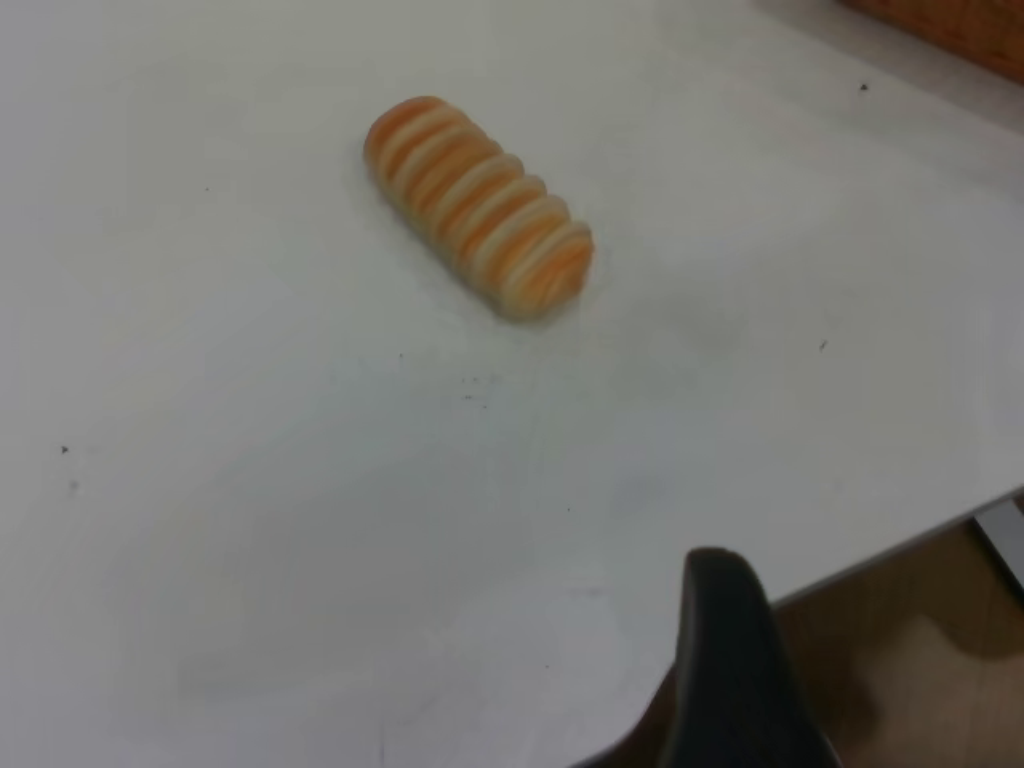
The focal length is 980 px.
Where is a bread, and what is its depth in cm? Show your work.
Location: (477, 205)
Endpoints: (385, 114), (571, 299)
Size in the image = √((571 − 385)² + (299 − 114)²) = 262 px
True size ≈ 13.0 cm
Distance = focal length × true size ÷ size in the image = 980 × 13.0 ÷ 262 = 48.6 cm
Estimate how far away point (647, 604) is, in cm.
39.0
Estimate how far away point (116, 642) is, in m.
0.382
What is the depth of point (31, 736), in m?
0.362
